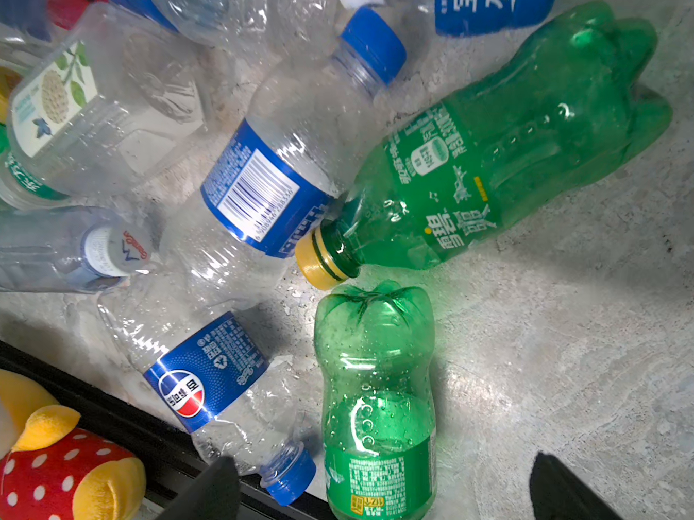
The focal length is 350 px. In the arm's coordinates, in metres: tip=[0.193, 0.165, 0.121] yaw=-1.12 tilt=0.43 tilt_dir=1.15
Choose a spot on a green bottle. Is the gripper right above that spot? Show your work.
Green bottle: at (377, 401)
Going straight down, the gripper lands at: (425, 362)
Error right in the picture ~ -0.020 m
Error up in the picture ~ -0.015 m
Picture right, in the arm's axes = (cos(yaw), sin(yaw)) = (cos(-1.12), sin(-1.12)) = (0.436, -0.900)
Picture up, in the arm's axes = (-sin(yaw), cos(yaw)) = (0.900, 0.436)
Move = error right * picture right + error up * picture up = -0.020 * (0.436, -0.900) + (-0.015) * (0.900, 0.436) = (-0.022, 0.011) m
Target = tip + move = (0.193, 0.165) + (-0.022, 0.011) = (0.171, 0.176) m
Length of the move = sqrt((-0.022)**2 + 0.011**2) = 0.025 m
Lined up (within 0.02 m)? 0.025 >= 0.02, so no
